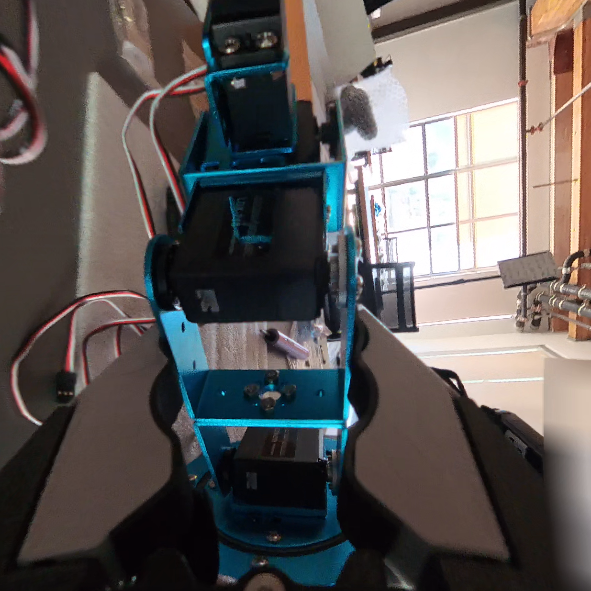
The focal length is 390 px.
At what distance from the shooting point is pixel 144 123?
0.890ft

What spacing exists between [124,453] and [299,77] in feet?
1.449

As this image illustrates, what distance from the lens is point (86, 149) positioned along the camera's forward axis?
0.210 m

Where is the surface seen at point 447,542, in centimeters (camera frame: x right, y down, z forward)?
(2.4, 4.0, 5.9)

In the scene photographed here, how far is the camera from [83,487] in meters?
0.063

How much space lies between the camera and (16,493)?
62 millimetres

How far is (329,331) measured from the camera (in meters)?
0.752

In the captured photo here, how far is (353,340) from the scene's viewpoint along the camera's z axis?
0.406 feet

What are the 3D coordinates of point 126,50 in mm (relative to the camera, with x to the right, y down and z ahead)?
(-108, -152, 261)

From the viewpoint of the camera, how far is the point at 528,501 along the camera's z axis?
67mm

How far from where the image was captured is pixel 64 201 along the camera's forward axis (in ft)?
0.620

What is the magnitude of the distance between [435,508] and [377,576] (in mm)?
17

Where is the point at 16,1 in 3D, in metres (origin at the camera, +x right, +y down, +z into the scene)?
(-0.126, -0.129, 0.184)

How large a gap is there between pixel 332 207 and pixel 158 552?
0.342 ft

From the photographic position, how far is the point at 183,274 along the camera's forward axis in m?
0.099

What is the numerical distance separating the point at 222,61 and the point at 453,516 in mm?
124
